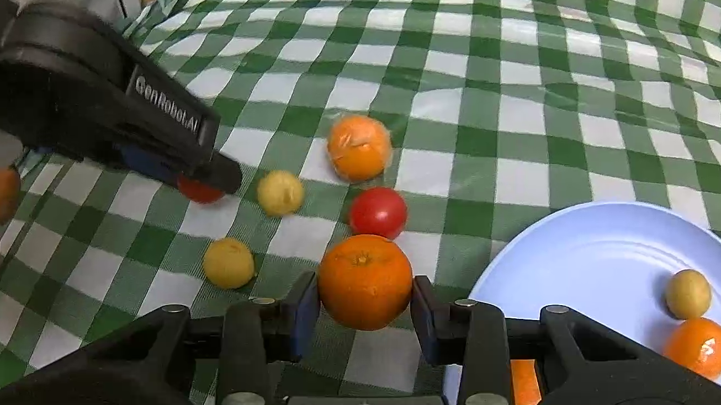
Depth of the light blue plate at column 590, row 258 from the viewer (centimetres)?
~19.5 centimetres
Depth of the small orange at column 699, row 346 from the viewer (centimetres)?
~13.3 centimetres
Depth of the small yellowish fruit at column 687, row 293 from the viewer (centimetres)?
~16.0 centimetres
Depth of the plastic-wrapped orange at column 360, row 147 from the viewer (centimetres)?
~23.3 centimetres
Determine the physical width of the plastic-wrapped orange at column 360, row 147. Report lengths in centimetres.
~3.8 centimetres
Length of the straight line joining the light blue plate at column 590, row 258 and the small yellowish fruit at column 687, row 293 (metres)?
~0.060 metres
